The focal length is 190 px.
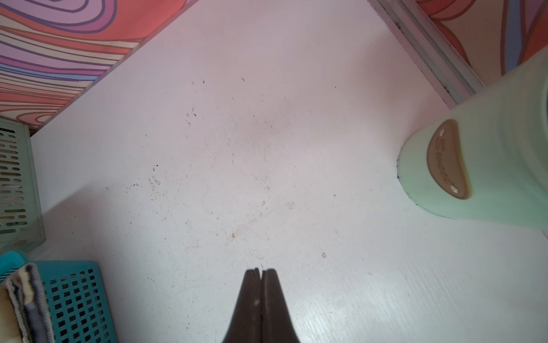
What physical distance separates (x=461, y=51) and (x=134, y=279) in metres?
0.556

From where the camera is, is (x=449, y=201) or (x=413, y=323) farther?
(x=413, y=323)

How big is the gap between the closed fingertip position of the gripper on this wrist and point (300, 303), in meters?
0.194

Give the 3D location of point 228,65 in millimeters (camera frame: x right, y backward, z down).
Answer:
(-61, -322, -165)

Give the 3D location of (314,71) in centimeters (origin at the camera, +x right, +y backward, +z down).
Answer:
(7.3, -28.4, -13.7)

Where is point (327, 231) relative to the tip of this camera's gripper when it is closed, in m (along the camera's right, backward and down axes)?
(0.081, -0.156, 0.024)

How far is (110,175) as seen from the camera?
13.85 inches

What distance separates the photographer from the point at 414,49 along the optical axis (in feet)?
0.852

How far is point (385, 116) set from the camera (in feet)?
0.827

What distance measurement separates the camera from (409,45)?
0.261 m

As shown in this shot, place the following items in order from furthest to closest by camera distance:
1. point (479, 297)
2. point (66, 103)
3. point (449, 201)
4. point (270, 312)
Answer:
point (66, 103) → point (479, 297) → point (449, 201) → point (270, 312)

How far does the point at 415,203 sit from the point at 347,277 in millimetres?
117

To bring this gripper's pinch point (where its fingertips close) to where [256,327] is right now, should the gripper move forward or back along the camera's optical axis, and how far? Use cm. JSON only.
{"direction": "back", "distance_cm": 3.2}

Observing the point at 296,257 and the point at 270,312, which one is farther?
the point at 296,257

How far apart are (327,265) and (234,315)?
0.212 metres

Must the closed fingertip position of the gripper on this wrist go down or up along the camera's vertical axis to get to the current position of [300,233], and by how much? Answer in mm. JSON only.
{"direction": "down", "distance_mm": 28}

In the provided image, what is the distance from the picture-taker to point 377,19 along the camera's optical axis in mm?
273

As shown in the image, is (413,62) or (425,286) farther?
(413,62)

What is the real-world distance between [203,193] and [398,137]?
28.3cm

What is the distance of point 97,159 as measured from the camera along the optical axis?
1.194 feet

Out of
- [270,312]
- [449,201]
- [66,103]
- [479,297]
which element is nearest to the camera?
[270,312]

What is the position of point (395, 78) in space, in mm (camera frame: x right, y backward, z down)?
(174, -256, -115)

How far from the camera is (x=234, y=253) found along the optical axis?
27.8 cm

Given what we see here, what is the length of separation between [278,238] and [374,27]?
1.015ft

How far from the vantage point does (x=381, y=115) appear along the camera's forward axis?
25.3 cm

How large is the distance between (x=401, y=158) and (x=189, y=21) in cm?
41.3

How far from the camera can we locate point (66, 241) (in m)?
0.359
